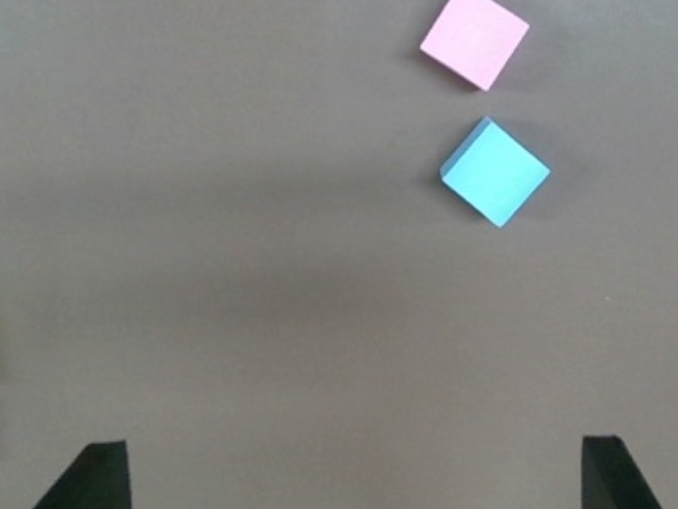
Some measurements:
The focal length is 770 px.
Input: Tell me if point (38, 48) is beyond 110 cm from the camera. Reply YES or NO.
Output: NO.
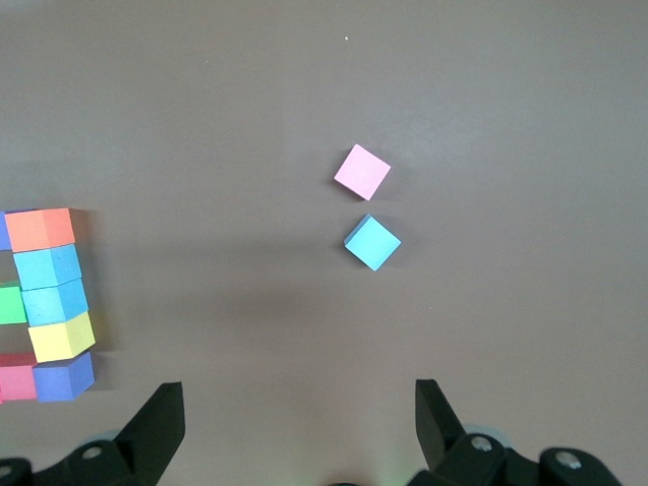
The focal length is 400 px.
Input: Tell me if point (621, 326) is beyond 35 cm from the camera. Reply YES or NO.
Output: YES.
